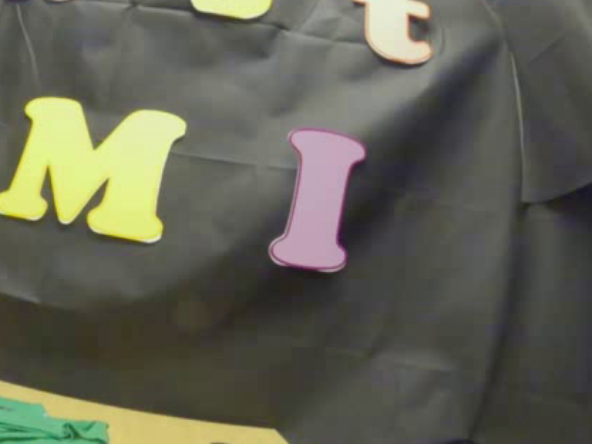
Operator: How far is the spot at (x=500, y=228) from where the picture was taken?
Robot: Depth: 94.0 cm.
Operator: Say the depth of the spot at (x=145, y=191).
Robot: Roughly 82.7 cm from the viewpoint.
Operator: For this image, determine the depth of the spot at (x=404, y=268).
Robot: Somewhere near 90.4 cm.
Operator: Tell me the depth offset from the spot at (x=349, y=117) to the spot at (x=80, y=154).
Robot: Estimated -12.7 cm.
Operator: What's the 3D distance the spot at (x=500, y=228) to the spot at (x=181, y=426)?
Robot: Straight line: 79.7 cm.
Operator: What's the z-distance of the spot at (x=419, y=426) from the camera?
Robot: Its depth is about 83.1 cm.
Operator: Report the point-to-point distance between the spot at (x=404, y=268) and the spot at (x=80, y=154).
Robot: Looks like 69.3 cm.
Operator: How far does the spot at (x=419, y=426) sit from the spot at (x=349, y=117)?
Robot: It comes to 72.9 cm.
